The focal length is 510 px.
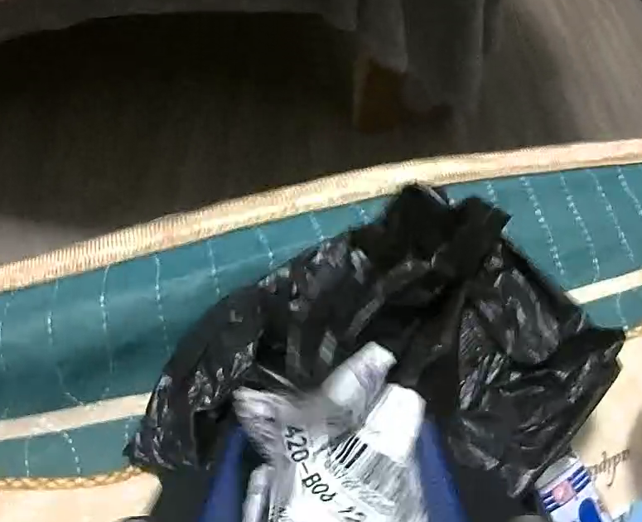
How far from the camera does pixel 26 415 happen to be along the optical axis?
14.6 centimetres

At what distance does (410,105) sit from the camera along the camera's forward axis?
49.7cm

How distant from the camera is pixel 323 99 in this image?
1.744 feet

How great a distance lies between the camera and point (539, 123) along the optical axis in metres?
0.55

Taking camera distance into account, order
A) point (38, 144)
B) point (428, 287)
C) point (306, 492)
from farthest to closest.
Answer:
point (38, 144)
point (428, 287)
point (306, 492)

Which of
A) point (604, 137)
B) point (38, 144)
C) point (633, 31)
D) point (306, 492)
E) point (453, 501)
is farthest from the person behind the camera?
point (633, 31)

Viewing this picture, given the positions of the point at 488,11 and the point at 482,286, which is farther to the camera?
the point at 488,11

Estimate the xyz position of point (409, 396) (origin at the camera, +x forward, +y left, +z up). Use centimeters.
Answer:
(12.0, -2.2, -3.3)

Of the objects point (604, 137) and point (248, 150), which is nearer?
point (248, 150)

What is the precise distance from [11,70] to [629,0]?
103.8 centimetres

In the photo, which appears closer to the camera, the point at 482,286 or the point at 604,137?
the point at 482,286

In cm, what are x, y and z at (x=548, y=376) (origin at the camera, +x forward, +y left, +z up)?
(12.7, -6.2, -3.1)

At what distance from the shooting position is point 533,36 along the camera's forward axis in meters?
0.64

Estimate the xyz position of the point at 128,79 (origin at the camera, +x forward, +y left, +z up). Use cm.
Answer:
(53.2, 22.0, 21.2)

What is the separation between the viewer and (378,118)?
50.7 centimetres

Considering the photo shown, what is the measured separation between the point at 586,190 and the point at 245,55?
459 millimetres

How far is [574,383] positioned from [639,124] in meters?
0.62

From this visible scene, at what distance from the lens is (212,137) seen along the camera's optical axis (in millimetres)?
498

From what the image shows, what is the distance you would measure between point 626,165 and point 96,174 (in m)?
0.45

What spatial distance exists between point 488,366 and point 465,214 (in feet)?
0.15

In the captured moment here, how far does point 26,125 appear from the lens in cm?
49.6

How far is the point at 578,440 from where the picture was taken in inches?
6.17

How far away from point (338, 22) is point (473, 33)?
116 millimetres
